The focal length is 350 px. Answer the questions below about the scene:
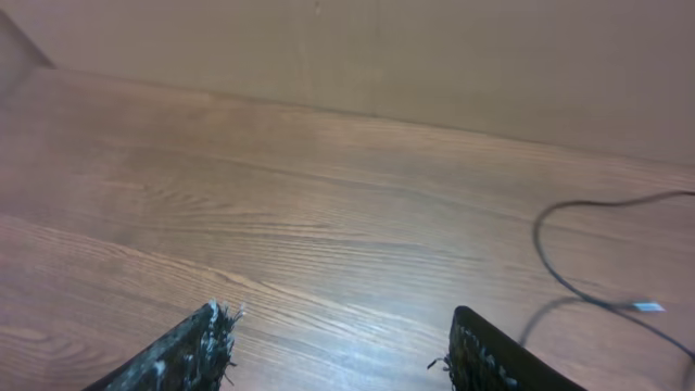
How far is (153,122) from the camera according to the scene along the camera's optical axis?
0.765 metres

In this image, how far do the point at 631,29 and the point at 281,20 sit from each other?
50.4cm

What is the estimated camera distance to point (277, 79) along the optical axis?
0.712 m

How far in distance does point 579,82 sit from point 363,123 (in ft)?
1.224

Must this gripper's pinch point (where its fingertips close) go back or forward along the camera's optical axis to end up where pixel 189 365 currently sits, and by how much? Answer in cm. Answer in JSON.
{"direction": "back", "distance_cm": 2.7}

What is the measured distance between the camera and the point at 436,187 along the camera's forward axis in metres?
0.637

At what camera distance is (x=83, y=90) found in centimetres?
83.0

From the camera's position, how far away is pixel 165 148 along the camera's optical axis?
0.726 metres

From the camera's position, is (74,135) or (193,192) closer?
(193,192)

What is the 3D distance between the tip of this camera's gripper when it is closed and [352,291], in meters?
0.477

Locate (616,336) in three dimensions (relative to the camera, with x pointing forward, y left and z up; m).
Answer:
(0.498, -0.389, -0.204)

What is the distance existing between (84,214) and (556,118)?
88.4 cm

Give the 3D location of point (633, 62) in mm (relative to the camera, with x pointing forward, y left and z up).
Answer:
(492, -409, 185)

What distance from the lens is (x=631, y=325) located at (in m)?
0.503

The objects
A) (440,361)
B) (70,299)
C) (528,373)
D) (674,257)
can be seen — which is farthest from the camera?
(70,299)

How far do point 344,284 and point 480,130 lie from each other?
0.395m

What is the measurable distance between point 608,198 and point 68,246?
960mm

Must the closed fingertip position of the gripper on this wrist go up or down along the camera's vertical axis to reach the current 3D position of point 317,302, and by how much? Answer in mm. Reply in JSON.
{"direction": "down", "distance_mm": 136}

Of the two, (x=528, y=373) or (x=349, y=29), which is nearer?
(x=528, y=373)

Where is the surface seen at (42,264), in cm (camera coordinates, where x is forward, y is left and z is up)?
(61.8, 53.4, -12.5)

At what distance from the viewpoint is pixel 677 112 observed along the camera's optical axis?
54.1 cm

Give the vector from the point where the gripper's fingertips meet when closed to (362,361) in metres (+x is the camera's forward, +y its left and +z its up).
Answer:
(0.412, -0.026, -0.207)

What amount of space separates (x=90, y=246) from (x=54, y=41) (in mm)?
515

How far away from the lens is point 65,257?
620 mm

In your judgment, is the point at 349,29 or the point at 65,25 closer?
the point at 349,29

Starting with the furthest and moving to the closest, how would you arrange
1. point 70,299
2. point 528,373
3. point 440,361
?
point 70,299
point 440,361
point 528,373

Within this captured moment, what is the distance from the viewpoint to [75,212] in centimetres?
66.6
